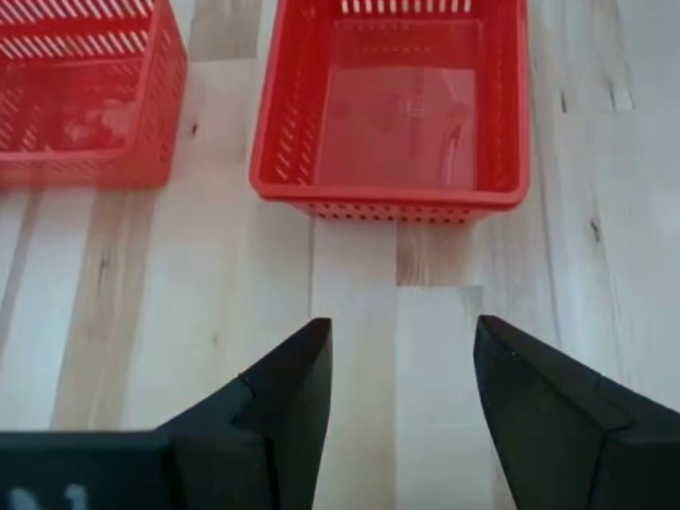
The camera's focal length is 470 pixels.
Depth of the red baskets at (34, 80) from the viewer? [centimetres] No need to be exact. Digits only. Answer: 31
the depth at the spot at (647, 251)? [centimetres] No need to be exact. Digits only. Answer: 23
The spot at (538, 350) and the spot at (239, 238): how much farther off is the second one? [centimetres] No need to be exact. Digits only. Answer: 18
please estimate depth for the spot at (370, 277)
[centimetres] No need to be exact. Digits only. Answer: 25
